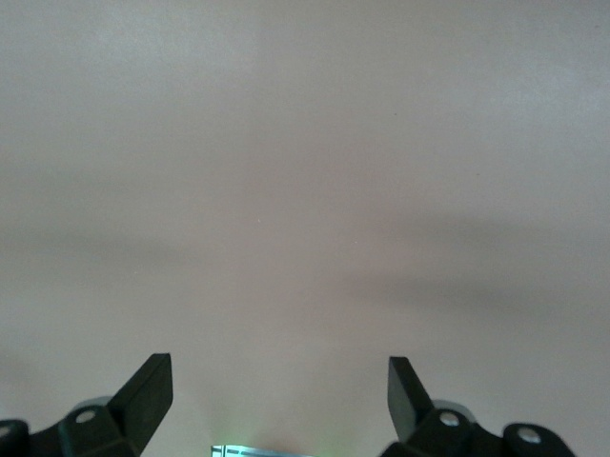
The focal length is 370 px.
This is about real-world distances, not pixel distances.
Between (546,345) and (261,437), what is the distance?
0.467 m

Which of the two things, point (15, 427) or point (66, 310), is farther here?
point (66, 310)

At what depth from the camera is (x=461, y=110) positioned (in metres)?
0.446

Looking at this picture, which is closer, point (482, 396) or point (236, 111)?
point (236, 111)

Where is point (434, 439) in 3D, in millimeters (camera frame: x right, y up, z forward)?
(33, -55, 96)

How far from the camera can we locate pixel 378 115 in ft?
1.484

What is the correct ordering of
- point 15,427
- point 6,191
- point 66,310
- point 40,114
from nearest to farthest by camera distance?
point 15,427, point 40,114, point 6,191, point 66,310

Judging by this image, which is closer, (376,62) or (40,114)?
(376,62)

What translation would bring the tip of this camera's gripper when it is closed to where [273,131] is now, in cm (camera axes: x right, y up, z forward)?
(-3.2, 18.3, 30.0)

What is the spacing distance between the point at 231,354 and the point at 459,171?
0.420m

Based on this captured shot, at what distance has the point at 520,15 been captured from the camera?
1.358ft

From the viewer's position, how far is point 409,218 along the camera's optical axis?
488 millimetres

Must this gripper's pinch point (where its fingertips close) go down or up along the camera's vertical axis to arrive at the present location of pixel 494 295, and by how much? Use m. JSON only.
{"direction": "down", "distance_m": 0.033}

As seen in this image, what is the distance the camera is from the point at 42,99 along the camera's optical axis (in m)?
0.464

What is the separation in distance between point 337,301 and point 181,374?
277mm

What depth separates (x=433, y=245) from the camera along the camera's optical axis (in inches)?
19.59

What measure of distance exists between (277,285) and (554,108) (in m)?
0.417

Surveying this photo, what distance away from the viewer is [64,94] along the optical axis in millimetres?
461

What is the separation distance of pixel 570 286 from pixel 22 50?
0.775 meters

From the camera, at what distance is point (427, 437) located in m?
0.098

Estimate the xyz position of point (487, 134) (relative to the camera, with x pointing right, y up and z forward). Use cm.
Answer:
(22.3, 11.8, 45.3)

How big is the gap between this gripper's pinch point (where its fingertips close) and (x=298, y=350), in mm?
411

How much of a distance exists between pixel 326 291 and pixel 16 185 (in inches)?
17.73

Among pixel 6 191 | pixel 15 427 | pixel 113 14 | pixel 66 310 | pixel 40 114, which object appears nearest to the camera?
pixel 15 427

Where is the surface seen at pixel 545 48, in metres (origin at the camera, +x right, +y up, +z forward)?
(0.275, 0.211, 0.422)

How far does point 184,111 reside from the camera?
0.461 m

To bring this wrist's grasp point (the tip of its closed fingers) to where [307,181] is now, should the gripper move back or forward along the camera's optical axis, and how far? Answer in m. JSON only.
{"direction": "forward", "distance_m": 0.316}
